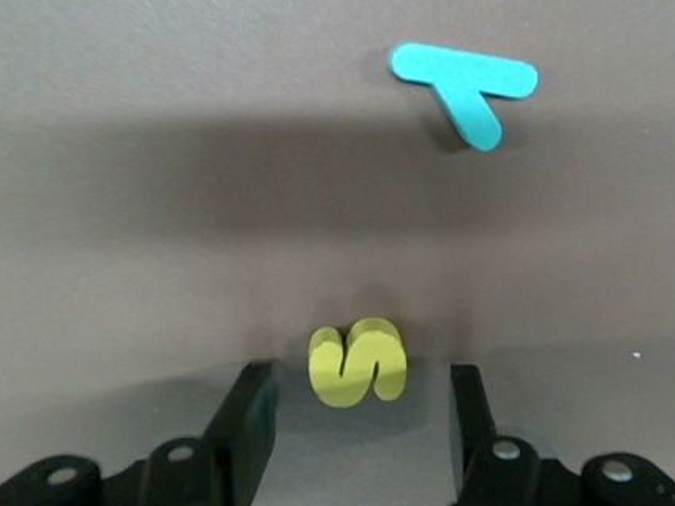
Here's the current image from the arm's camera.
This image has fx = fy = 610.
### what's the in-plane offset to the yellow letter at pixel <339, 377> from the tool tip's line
Left: 0.4 centimeters / up: 1.2 centimeters.

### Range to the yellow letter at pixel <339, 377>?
15.0 centimeters.

